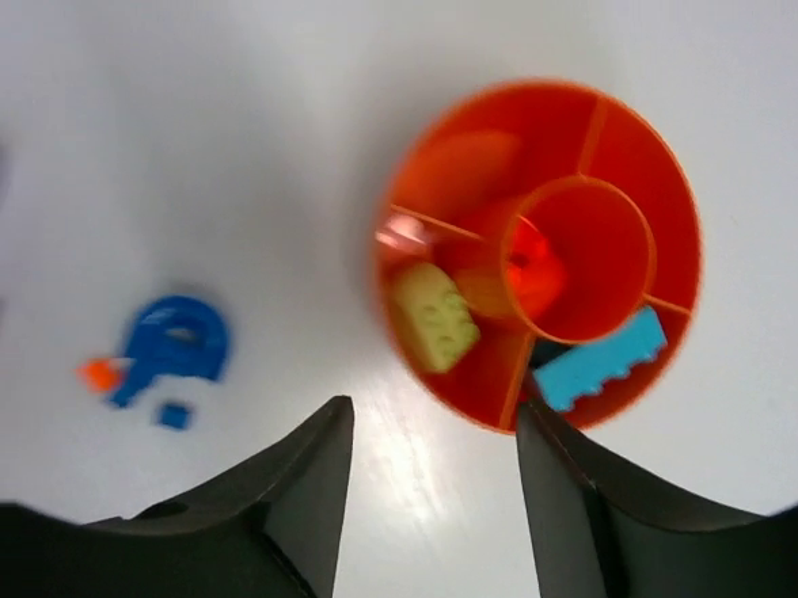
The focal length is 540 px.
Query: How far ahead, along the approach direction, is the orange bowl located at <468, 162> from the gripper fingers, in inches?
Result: Still 6.6 inches.
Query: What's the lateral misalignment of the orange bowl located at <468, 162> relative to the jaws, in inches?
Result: Close to 0.7 inches to the right.
